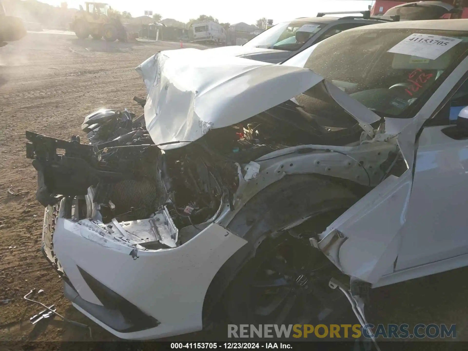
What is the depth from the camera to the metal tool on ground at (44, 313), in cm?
233.6
